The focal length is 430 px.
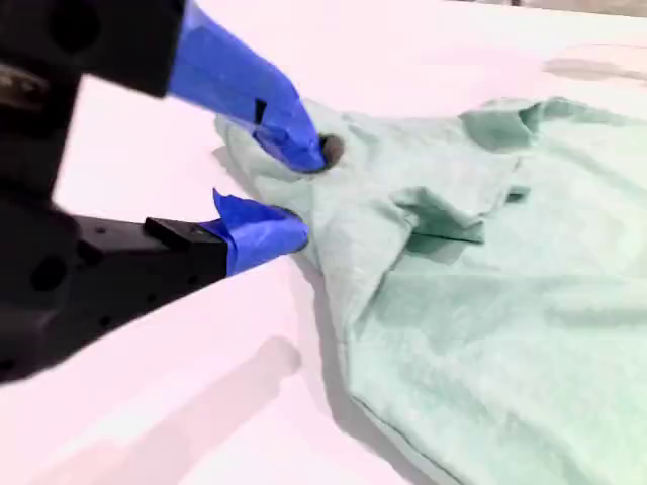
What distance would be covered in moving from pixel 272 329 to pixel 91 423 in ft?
0.183

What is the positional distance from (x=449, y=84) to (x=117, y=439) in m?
0.331

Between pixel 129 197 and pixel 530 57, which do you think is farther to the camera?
pixel 530 57

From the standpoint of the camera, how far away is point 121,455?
0.116 meters

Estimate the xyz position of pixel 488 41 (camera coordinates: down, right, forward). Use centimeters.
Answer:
(-21.3, 14.3, 44.6)

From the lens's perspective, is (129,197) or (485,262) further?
(129,197)

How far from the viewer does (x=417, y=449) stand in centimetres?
10.4

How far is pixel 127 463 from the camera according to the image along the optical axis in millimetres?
114

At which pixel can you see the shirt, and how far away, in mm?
[505, 304], 139 mm

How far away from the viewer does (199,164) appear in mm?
257

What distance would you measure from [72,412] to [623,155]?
10.03 inches

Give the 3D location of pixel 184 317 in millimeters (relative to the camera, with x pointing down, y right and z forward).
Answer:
(33, -57, 155)

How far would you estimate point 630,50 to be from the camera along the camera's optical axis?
15.01 inches

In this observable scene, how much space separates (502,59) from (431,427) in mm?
378

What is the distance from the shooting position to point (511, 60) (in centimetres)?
38.7

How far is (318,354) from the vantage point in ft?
0.450

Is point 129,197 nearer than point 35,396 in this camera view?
No

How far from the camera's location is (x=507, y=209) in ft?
0.621
